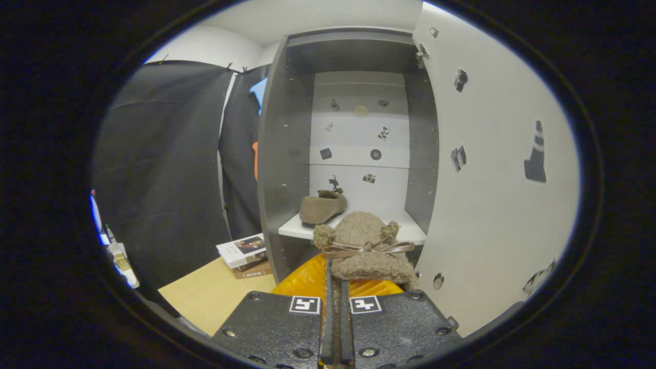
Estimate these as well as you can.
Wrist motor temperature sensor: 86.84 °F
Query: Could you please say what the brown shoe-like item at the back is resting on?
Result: It is resting on a white shelf inside the cabinet.
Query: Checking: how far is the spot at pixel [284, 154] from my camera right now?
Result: It's 41.3 cm away.
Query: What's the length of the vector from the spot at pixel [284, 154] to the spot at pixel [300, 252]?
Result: Straight line: 39.6 cm.
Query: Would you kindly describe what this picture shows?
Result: A robot gripper is in front of an open grey cabinet, with a brown fuzzy item with a ribbon-like tie near its jaws and a brown shoe-like item on a white shelf, while small boxes sit on a light surface to the left.
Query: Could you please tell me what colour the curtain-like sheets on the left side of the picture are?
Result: The sheets on the left are black.
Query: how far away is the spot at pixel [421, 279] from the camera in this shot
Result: It's about 28.6 cm away.
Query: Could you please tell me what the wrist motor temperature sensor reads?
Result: The wrist motor temperature sensor reads 86.84 °F.
